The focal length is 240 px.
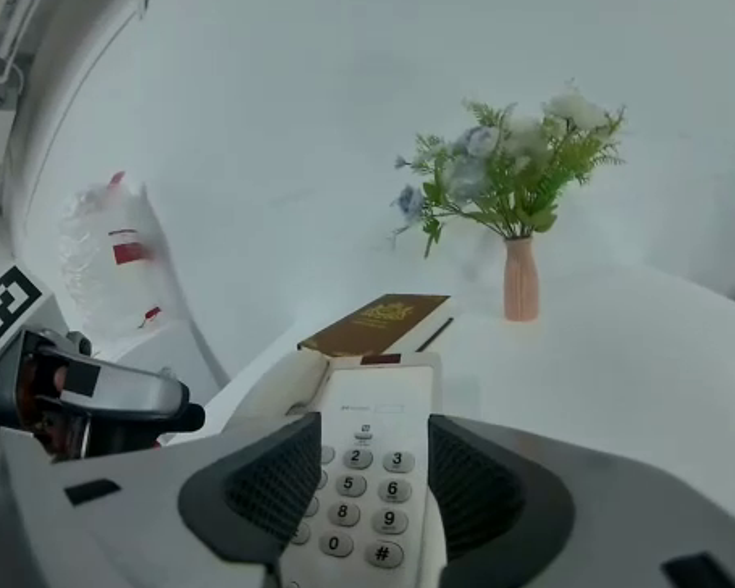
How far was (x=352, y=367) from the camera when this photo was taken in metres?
0.223

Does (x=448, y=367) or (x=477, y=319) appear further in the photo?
(x=477, y=319)

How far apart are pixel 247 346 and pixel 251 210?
16.07 inches

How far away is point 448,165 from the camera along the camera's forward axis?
0.920 ft

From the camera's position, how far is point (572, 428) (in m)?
0.161

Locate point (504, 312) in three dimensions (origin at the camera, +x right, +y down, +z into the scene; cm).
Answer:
(22.6, 3.0, 37.1)

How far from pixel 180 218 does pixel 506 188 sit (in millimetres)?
825

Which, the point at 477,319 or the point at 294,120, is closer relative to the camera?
the point at 477,319

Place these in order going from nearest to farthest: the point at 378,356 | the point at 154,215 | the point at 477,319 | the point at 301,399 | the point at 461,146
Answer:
the point at 301,399 → the point at 378,356 → the point at 461,146 → the point at 477,319 → the point at 154,215

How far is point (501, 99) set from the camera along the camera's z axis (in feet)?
1.227

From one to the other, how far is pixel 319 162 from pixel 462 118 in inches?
12.26

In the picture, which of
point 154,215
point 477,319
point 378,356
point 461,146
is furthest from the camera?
point 154,215

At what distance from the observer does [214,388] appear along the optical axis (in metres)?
0.757

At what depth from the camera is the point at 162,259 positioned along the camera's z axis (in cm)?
68.1

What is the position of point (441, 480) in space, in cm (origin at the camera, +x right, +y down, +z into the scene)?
(3.3, 8.3, 9.0)

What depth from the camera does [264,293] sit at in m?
0.632

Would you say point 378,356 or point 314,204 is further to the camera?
point 314,204

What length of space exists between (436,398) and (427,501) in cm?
7.4

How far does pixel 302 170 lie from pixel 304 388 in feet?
1.585

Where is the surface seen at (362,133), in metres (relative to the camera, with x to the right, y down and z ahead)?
(-0.010, -0.334, 0.457)

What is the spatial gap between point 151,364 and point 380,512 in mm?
778

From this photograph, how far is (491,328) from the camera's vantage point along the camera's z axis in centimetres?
35.8

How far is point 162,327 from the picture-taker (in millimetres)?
640
